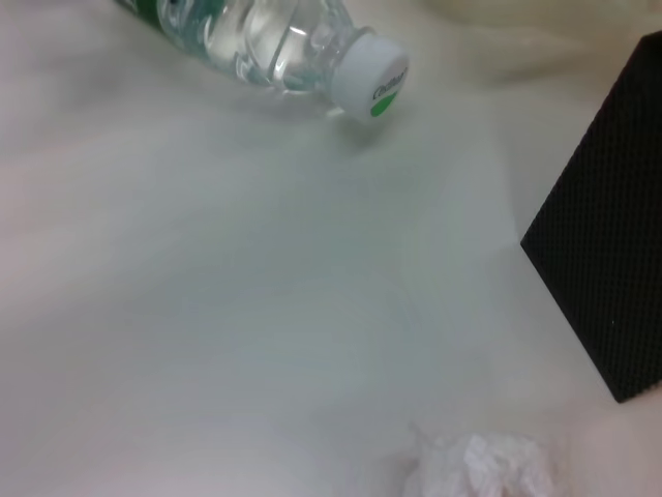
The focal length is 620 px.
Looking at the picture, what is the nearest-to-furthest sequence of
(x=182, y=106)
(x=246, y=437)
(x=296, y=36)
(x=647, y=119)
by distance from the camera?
(x=647, y=119), (x=246, y=437), (x=296, y=36), (x=182, y=106)

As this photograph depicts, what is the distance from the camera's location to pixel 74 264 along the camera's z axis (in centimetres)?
24.9

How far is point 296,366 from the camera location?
231mm

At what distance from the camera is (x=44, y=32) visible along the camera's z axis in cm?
30.5

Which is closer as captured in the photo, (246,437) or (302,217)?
(246,437)

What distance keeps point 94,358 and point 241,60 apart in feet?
0.432

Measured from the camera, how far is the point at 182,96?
289 mm

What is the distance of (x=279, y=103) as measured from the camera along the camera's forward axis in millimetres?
288

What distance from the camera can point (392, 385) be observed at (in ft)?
0.750

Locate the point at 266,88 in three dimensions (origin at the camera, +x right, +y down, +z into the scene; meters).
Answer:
(-0.033, -0.075, 0.292)

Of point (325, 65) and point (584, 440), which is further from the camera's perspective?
point (325, 65)

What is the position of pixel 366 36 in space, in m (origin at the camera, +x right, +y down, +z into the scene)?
(0.011, -0.084, 0.247)

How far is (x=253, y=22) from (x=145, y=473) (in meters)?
0.173

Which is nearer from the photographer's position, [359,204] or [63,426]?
[63,426]

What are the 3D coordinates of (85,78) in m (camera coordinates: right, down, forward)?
(-0.117, -0.079, 0.292)

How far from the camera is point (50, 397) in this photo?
22.5 centimetres

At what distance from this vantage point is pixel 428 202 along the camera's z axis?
265mm

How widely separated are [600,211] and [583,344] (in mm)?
61

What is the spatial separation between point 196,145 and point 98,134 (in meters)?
0.043

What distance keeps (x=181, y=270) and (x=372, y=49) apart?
0.114 m

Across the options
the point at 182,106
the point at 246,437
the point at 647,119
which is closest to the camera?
the point at 647,119

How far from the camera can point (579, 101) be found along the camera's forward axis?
290 mm

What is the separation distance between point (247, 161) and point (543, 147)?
13.0cm
